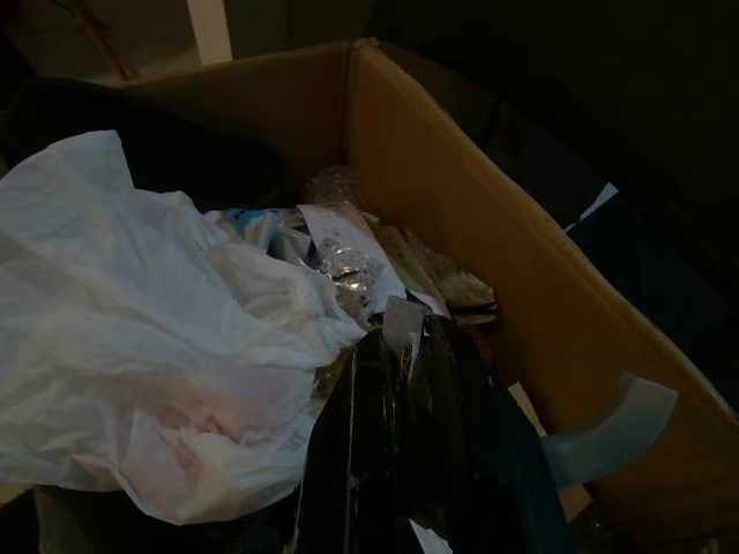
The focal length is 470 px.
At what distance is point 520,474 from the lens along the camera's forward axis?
2.55 inches

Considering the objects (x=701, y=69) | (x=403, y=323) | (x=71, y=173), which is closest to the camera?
(x=403, y=323)

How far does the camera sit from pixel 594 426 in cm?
8.2

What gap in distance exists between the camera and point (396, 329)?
4.06 inches

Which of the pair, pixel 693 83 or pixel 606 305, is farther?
pixel 693 83

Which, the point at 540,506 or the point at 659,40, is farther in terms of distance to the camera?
the point at 659,40

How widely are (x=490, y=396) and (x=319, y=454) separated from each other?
0.029 meters

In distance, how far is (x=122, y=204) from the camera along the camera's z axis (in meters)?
0.191

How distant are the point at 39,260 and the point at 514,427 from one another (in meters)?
0.171

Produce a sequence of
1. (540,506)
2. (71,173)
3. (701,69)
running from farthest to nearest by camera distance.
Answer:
(701,69), (71,173), (540,506)

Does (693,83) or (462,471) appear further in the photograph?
(693,83)

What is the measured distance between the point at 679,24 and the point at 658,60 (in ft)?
0.078

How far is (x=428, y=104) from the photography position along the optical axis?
0.351 metres

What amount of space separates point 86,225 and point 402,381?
0.493 ft

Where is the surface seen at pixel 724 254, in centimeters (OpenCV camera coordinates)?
(27.4, -1.4, 35.8)

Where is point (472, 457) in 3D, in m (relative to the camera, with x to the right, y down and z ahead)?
(0.015, 0.027, 0.067)

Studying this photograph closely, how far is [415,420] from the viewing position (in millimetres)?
84

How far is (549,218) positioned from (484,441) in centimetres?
23.6

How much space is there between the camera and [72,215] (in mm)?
179

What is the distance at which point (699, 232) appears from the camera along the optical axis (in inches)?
14.52

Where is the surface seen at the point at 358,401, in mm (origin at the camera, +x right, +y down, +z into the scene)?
(-2, 21, 77)

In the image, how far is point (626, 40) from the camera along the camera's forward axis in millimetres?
353

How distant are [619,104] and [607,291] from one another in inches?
8.48
